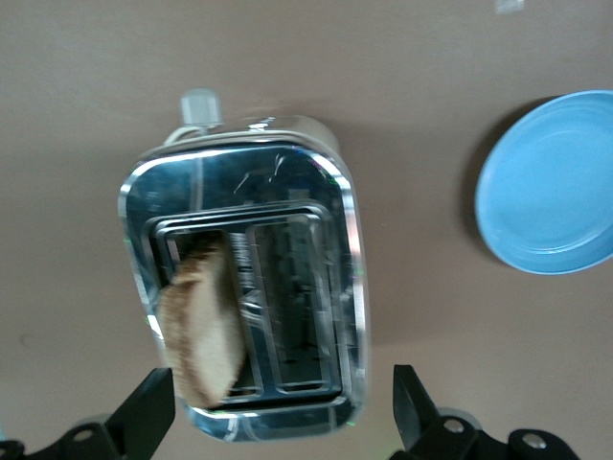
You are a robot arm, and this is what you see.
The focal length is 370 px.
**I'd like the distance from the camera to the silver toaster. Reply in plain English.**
It's 22.6 centimeters away.

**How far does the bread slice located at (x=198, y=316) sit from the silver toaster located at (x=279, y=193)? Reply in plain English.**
Roughly 9.1 centimeters in a straight line.

